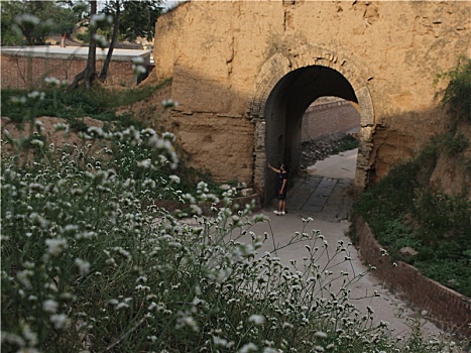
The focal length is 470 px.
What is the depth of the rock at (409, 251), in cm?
726.6
